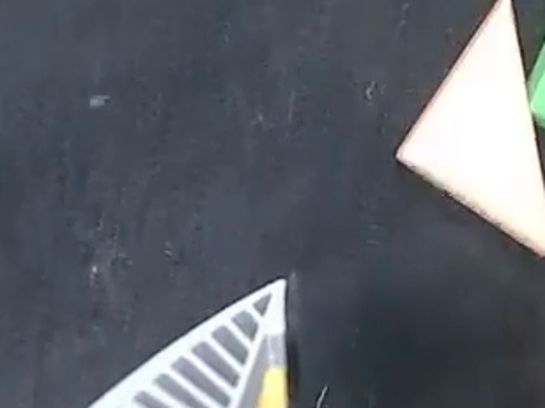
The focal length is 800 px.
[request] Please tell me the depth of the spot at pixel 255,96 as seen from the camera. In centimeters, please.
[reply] I'd estimate 15.7 centimeters.
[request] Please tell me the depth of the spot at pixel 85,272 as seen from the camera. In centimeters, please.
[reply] I'd estimate 16.1 centimeters.
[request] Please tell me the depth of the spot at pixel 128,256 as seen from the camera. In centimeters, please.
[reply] I'd estimate 16.0 centimeters.
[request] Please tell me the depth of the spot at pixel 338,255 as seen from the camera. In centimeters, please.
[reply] I'd estimate 15.8 centimeters.
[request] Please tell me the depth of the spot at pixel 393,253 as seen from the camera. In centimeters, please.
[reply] I'd estimate 15.7 centimeters.
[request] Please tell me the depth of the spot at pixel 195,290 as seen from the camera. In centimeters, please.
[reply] I'd estimate 16.0 centimeters.
